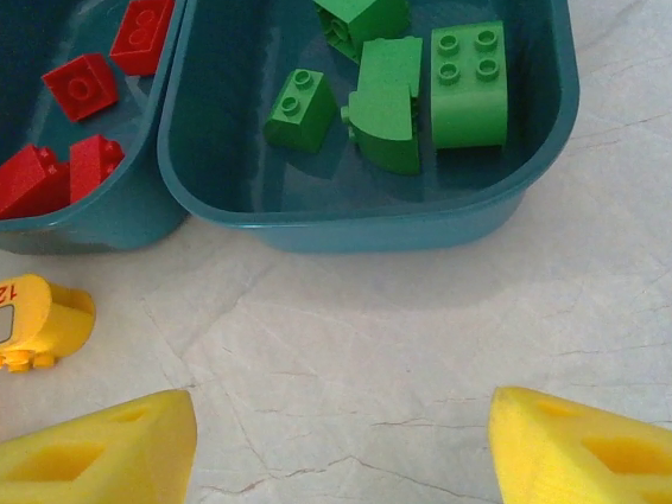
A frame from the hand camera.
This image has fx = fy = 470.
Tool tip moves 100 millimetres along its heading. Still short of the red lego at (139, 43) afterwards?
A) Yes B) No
A)
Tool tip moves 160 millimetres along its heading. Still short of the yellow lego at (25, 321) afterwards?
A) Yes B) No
B)
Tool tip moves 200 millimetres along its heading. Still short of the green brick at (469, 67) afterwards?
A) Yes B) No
B)
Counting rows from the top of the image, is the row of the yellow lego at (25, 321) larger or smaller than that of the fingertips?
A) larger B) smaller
B)
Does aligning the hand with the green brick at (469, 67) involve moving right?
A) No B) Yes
B)
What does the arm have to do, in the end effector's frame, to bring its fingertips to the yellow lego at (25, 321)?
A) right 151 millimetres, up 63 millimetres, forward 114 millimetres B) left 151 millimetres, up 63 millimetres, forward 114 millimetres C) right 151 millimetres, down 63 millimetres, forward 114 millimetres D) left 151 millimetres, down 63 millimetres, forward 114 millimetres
D)
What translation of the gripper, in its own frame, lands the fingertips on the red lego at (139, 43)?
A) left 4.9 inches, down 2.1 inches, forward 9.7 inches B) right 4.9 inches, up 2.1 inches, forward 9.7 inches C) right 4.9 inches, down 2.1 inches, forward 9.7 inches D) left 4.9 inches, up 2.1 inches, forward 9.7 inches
D)
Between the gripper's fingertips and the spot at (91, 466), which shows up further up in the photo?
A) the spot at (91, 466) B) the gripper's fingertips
B)
